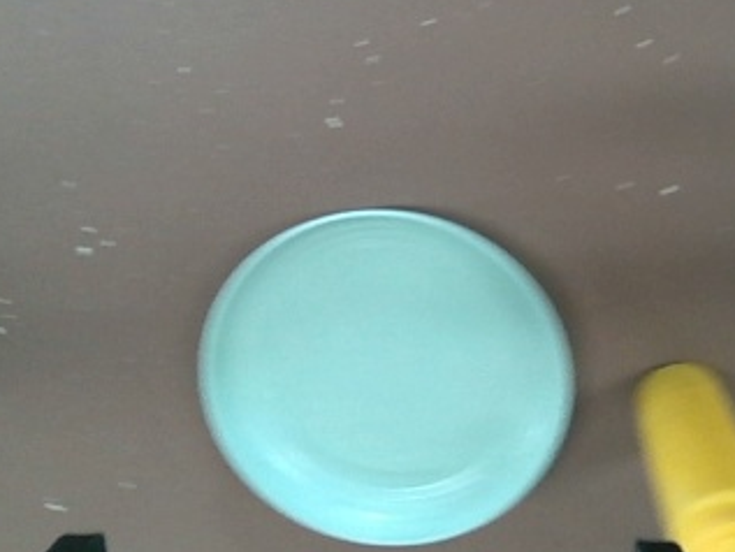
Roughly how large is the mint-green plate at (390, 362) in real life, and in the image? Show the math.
Real size ≈ 20.1 cm
Opposite edges: (200, 376), (571, 376)
Size in pixels = 571 - 200 = 371 px
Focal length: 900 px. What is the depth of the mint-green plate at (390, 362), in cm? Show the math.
Depth = focal length · real size / size in pixels = 900 · 20.1 / 371 = 48.8 cm
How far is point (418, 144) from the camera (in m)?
0.471
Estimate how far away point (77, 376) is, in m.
0.525
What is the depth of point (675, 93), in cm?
45.4
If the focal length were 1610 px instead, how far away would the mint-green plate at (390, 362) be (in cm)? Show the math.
Depth = focal length · real size / size in pixels = 1610 · 20.1 / 371 = 87.2 cm
